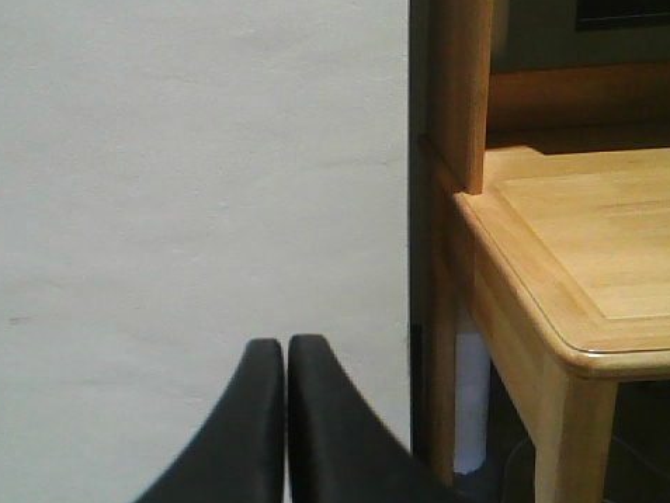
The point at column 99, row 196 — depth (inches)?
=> 29.4 inches
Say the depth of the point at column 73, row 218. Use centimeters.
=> 75.5 centimeters
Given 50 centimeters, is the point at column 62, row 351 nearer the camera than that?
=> no
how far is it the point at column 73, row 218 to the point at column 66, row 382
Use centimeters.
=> 21.9 centimeters
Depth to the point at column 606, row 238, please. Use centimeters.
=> 66.1 centimeters
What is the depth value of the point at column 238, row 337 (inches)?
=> 32.9 inches
